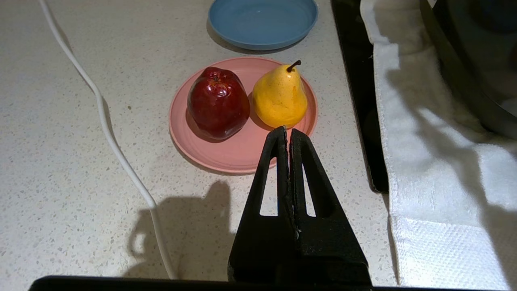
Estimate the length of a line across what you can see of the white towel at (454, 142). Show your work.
Physical span ≈ 15.3 cm
Edges: (383, 152), (499, 136)
Span in the image = √((499 - 383)² + (152 - 136)²) = 117 px
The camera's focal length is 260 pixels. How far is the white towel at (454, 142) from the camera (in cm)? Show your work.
Distance from the camera = focal length × physical span / span in the image = 260 × 15.3 / 117 = 34.0 cm
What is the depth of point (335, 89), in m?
0.407
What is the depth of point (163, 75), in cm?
42.9
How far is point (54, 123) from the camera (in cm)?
37.8
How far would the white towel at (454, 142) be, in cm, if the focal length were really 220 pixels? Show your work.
Distance from the camera = focal length × physical span / span in the image = 220 × 15.3 / 117 = 28.8 cm
